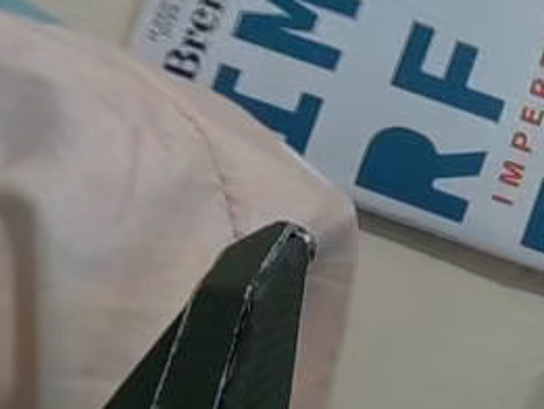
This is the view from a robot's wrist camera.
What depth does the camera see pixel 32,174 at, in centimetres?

Close to 17.0 cm.

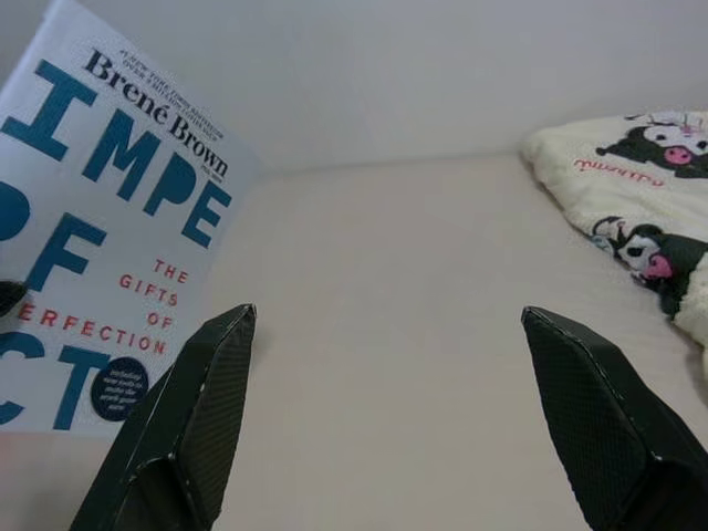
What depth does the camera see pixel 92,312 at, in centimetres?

Close to 26.0 cm.

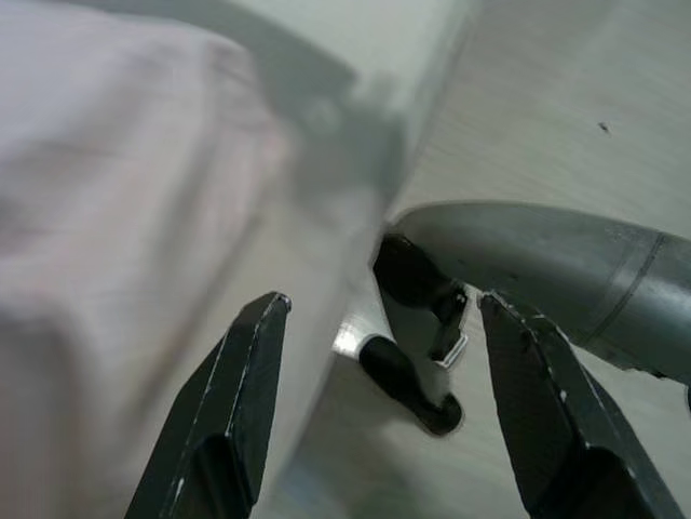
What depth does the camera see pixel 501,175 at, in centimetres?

Close to 90.3 cm.

